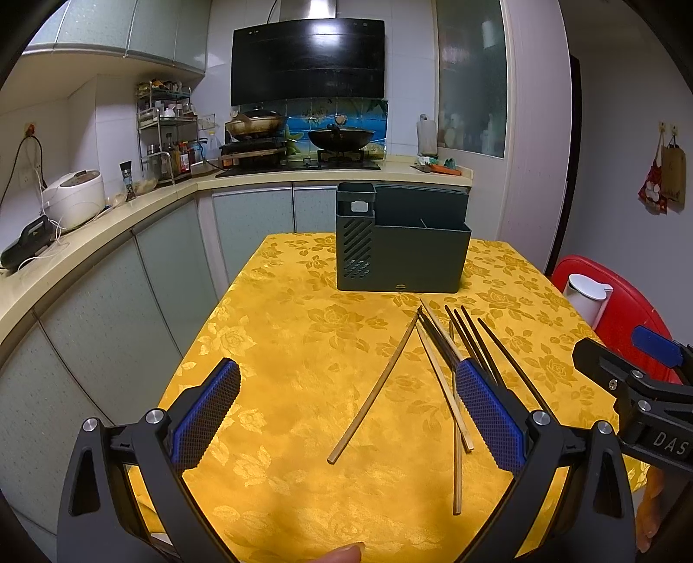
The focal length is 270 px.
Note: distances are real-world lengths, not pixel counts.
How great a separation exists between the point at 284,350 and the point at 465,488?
258mm

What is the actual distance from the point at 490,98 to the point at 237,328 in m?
1.12

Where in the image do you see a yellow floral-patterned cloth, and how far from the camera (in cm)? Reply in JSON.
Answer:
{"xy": [277, 347], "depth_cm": 32.5}

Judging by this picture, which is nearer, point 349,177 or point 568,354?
point 568,354

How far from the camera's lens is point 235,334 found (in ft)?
1.12

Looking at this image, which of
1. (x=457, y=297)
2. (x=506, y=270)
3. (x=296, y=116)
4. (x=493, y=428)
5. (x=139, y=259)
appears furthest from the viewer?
(x=296, y=116)

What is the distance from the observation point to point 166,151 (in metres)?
0.94

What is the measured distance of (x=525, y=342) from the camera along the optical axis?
0.32m

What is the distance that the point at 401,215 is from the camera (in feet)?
1.33

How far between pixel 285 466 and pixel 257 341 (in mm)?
175

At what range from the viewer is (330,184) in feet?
3.31

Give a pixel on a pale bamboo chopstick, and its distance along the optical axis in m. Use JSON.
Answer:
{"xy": [375, 388], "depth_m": 0.272}

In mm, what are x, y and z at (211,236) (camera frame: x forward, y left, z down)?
(1103, 620, -238)

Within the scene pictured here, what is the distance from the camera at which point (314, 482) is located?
0.18 metres

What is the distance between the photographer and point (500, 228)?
829mm

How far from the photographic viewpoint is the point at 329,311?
0.39m

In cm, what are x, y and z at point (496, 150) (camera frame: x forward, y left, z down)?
(77.9, -55.6, -51.0)

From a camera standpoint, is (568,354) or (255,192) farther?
(255,192)

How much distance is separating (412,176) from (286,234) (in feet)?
2.04
